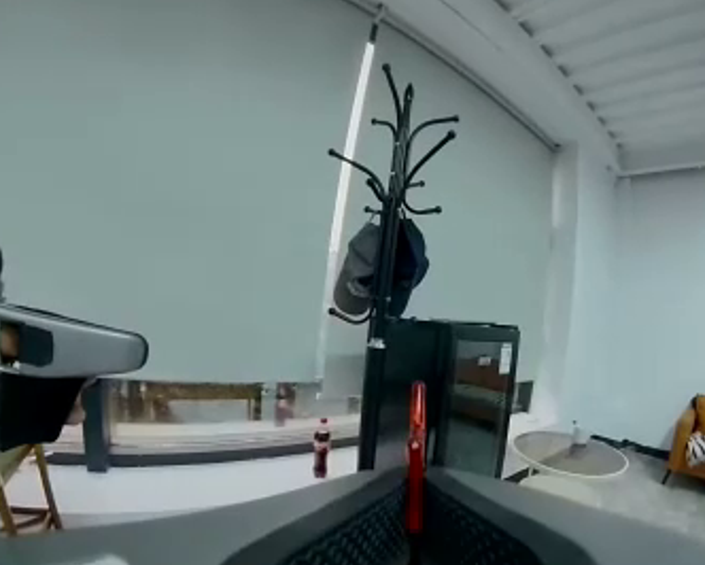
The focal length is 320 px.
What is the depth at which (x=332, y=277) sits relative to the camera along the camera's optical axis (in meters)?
1.345

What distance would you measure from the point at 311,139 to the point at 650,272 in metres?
2.898

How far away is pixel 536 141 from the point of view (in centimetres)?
205.5

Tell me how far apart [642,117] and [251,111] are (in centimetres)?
279.6

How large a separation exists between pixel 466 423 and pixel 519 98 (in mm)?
2106

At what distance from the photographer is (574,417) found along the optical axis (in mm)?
1946

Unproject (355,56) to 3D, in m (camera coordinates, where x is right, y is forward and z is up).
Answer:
(-0.023, 1.386, 1.070)

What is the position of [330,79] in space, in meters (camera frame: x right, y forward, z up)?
(-0.125, 1.332, 0.894)

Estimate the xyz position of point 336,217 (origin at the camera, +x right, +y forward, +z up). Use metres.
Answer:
(-0.069, 1.354, 0.271)

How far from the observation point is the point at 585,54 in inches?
59.74

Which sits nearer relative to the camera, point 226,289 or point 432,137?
point 226,289

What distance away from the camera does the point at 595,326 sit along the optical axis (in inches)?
81.99

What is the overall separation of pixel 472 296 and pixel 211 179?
136.0 cm

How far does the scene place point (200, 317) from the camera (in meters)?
1.112

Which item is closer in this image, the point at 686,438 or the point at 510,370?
the point at 510,370

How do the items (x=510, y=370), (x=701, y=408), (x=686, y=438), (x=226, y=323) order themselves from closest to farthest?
(x=510, y=370) → (x=226, y=323) → (x=686, y=438) → (x=701, y=408)

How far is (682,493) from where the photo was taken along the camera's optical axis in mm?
1152

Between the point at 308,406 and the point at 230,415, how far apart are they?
13.81 inches

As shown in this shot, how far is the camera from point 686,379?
1644 mm

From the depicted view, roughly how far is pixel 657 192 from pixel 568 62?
5.071 ft

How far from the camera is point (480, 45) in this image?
5.046 feet

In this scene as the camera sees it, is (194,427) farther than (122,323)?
Yes

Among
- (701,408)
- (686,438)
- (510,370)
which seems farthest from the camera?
(701,408)
